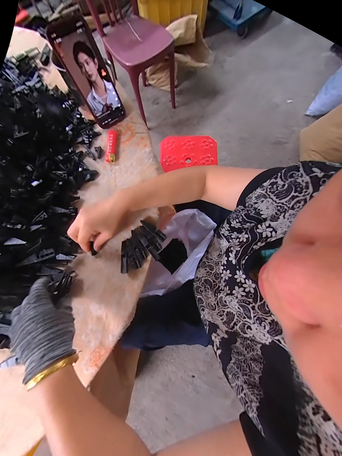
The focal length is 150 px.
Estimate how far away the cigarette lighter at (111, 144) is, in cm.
36.4
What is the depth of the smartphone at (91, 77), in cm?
31.5
